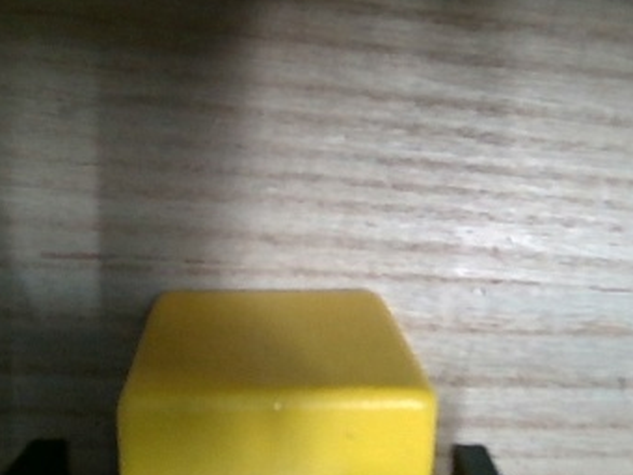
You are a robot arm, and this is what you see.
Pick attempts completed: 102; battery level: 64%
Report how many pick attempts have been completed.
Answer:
102 pick attempts have been completed.
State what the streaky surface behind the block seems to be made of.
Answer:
It seems to be made of wood, or something with a wood-grain finish.
I'd like to know the distance between the spot at (317, 140) and the yellow block seen at (276, 464). (in centimetres)
Answer:
6.5
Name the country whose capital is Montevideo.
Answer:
Uruguay
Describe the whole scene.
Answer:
A yellow block with rounded edges sits at the bottom of the view, against a pale surface with streaky wood grain. Dark tips, probably the gripper's fingers, show at the bottom on either side of it. The left side is in shadow, while the right side is brighter.
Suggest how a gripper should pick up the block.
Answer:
Close the fingers evenly on two opposite sides of the block and lift it straight up, since its faces look smooth.
